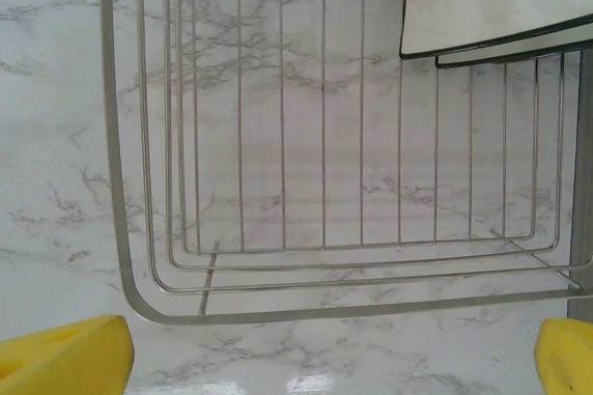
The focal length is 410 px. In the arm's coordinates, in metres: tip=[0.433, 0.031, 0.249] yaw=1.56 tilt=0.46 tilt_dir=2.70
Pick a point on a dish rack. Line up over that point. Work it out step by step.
Dish rack: at (321, 176)
Going straight down, the gripper lands at: (274, 222)
Error right in the picture ~ 0.038 m
Error up in the picture ~ 0.036 m
Picture right, in the arm's axes = (cos(yaw), sin(yaw)) = (cos(1.56), sin(1.56)) = (0.011, 1.000)
Picture up, in the arm's axes = (-sin(yaw), cos(yaw)) = (-1.000, 0.011)
Move = error right * picture right + error up * picture up = 0.038 * (0.011, 1.000) + 0.036 * (-1.000, 0.011) = (-0.036, 0.038) m
New position = tip + move = (0.433, 0.031) + (-0.036, 0.038) = (0.397, 0.069) m
Distance to move = sqrt((-0.036)**2 + 0.038**2) = 0.052 m
Lined up before the move (within 0.02 m)? 0.052 >= 0.02, so no
